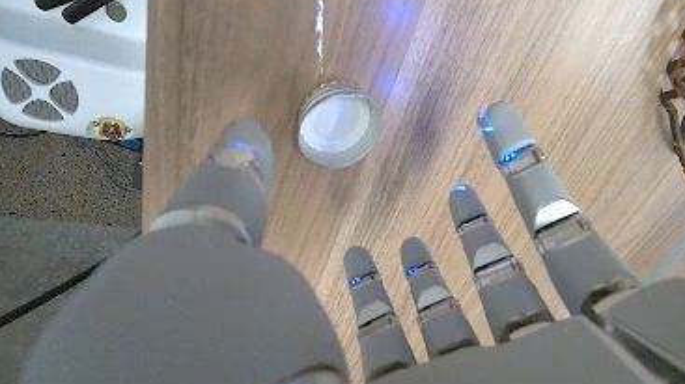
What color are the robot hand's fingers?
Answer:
Gray
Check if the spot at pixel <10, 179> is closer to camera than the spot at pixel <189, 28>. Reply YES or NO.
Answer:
NO
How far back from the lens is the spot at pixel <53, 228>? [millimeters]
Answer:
1182 mm
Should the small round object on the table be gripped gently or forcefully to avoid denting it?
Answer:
Gently
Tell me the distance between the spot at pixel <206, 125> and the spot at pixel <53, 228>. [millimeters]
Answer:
1218 mm
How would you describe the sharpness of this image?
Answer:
Slightly soft and grainy
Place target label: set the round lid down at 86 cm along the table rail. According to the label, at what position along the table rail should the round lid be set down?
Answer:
The round lid should be set down at 86 cm along the table rail.
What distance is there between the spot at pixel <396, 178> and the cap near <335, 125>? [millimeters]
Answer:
61 mm
